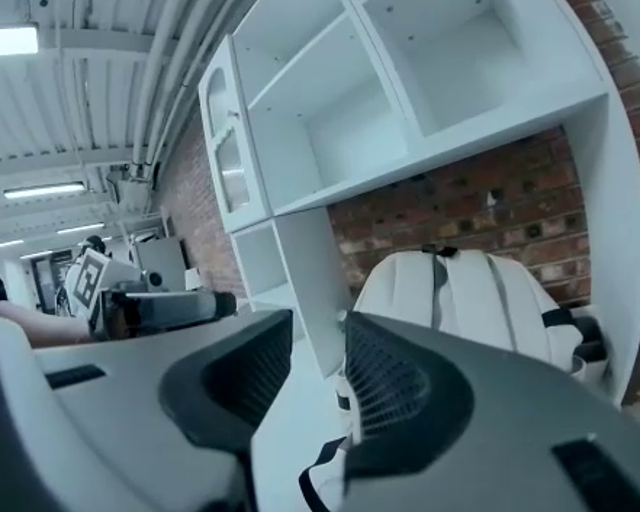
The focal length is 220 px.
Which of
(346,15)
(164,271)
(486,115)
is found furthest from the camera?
(164,271)

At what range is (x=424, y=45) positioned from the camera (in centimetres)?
36.0

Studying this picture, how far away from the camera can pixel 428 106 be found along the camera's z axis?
405 mm

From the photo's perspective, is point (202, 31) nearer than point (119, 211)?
Yes

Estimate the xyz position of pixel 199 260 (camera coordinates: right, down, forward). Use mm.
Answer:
(-1272, 85, 2198)

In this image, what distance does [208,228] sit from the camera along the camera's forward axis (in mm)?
1794

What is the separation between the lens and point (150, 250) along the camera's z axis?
221.5cm

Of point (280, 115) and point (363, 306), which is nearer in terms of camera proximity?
point (363, 306)

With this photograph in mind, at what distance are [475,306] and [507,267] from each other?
0.105 meters

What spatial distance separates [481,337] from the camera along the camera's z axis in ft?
0.869

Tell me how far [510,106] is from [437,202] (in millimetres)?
390

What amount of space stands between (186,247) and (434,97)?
9.213ft

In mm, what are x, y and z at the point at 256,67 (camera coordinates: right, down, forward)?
(-225, -624, 551)

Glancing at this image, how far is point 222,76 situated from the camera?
21.66 inches

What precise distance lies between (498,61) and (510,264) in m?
0.448

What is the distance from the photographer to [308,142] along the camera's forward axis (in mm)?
693

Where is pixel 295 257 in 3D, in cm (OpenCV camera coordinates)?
(-6.9, 0.5, 62.0)

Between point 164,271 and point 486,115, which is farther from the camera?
point 164,271

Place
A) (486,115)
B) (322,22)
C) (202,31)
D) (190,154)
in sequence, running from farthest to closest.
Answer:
(190,154), (202,31), (322,22), (486,115)

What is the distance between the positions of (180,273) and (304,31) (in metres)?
2.706

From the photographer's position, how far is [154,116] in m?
1.522

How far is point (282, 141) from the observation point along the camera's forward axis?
0.610 meters
